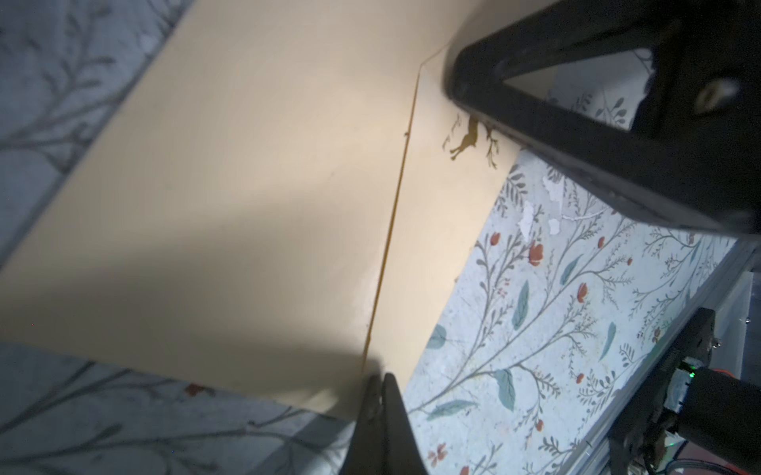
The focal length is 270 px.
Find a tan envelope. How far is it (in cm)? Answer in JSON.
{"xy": [247, 185], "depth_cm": 7.0}
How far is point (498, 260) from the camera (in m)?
0.122
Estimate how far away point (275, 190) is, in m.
0.073
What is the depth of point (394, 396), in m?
0.081
